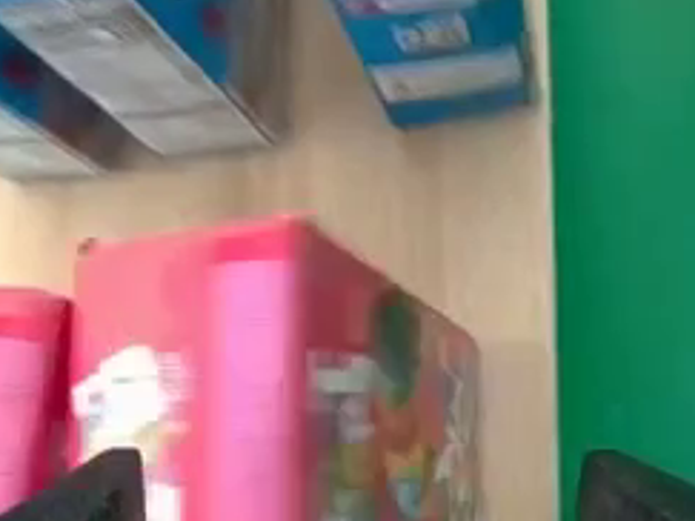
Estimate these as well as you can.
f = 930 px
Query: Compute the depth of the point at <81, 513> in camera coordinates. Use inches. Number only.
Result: 3.2
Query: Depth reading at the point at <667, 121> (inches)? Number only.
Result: 16.0
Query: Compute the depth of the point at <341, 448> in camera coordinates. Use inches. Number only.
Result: 5.8
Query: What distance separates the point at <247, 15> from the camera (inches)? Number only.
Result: 10.3
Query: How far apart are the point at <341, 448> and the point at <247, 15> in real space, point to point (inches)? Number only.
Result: 6.0
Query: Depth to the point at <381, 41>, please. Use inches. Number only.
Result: 8.8
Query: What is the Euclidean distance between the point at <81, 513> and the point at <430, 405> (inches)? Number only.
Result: 4.9
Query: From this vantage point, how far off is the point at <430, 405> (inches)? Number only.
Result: 7.8
